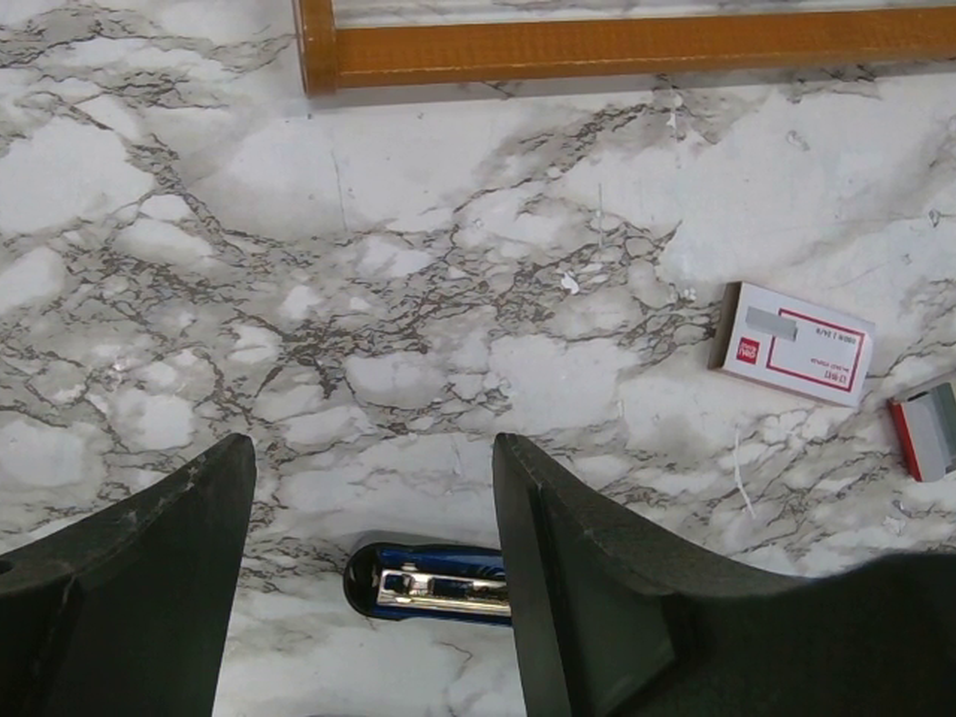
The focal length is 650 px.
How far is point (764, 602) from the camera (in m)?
0.04
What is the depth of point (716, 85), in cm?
28.2
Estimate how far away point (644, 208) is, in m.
0.28
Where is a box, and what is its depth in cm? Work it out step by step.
Location: (790, 344)
Edge pixels: (719, 322), (866, 368)
Size in pixels = sqrt((866 - 719)^2 + (368 - 322)^2) = 154 px
True size ≈ 6.9 cm
Depth = focal length * true size / size in pixels = 650 * 6.9 / 154 = 29.1 cm
